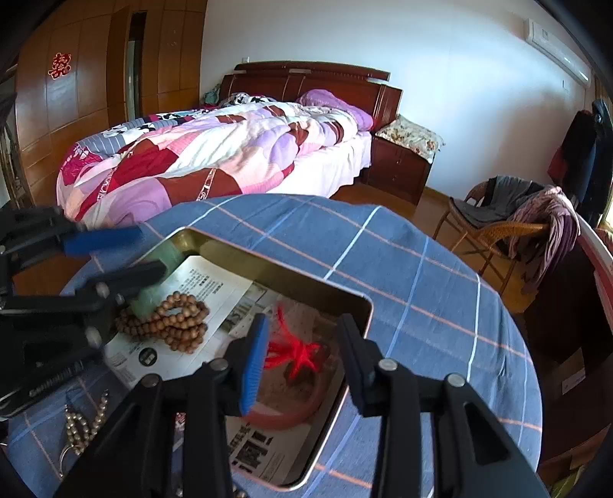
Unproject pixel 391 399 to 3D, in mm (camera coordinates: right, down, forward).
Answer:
(29, 43, 60)

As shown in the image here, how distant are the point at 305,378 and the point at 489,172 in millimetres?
2371

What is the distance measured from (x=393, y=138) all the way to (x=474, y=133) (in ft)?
2.697

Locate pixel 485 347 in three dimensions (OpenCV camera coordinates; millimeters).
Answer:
(200, 92, 181)

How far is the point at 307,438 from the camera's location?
0.418ft

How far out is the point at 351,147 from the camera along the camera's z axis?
135.2 cm

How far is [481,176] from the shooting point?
5.153 ft

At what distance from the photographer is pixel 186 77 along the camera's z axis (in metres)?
2.180

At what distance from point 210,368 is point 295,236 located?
0.733ft

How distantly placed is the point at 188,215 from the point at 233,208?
2.53 inches

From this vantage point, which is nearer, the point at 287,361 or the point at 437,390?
the point at 437,390

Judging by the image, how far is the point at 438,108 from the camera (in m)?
1.459

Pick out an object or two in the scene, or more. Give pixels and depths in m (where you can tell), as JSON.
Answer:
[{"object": "green bangle", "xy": [169, 253]}, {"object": "pink bangle", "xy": [291, 418]}, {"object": "wicker chair", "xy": [498, 230], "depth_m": 0.643}, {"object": "brown bead strand", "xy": [172, 322]}, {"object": "bed", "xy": [230, 153], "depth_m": 0.668}, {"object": "red tassel", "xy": [295, 353], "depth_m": 0.176}]

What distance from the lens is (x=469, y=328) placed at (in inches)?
7.85

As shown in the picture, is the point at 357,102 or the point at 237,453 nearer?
the point at 237,453

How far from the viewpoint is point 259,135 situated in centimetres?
71.3

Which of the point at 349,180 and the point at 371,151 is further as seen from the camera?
the point at 371,151

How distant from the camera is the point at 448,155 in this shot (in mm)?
1660
